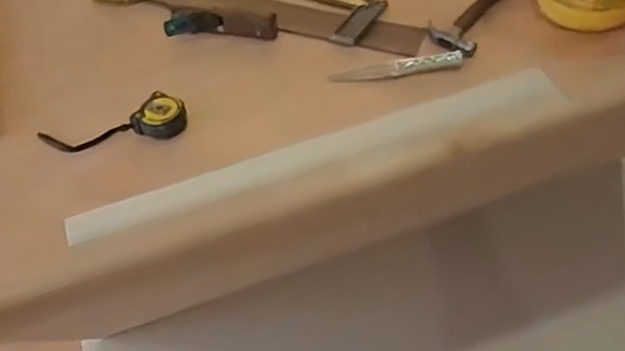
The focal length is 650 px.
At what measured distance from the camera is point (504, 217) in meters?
0.807

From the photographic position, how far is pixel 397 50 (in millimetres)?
1024

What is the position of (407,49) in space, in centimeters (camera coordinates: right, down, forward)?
(15.0, -19.9, 102.0)

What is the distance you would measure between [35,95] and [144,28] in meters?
0.207

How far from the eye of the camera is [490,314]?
2.448 ft

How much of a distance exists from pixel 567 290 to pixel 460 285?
119 mm

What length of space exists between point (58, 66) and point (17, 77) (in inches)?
2.58

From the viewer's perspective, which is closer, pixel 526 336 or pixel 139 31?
pixel 526 336

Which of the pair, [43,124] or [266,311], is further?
[43,124]

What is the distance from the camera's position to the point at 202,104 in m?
0.981

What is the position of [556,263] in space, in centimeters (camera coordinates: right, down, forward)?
(28.6, 10.4, 76.1)

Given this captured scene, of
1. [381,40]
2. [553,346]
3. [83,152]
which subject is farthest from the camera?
[381,40]

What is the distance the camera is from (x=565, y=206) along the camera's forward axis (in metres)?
0.796

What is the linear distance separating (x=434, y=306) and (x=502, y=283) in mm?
84

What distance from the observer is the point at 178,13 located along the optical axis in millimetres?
1073

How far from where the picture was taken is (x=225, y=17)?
41.50 inches

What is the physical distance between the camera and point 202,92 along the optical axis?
989 mm

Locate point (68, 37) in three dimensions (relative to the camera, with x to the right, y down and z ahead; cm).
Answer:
(-41.0, -23.2, 108.9)

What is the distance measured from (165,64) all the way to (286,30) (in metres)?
0.211

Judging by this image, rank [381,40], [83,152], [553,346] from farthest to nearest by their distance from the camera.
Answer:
1. [381,40]
2. [83,152]
3. [553,346]

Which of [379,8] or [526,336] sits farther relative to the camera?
[379,8]

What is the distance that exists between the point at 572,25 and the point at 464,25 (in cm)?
16.6

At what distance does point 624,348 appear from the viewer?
2.294 ft
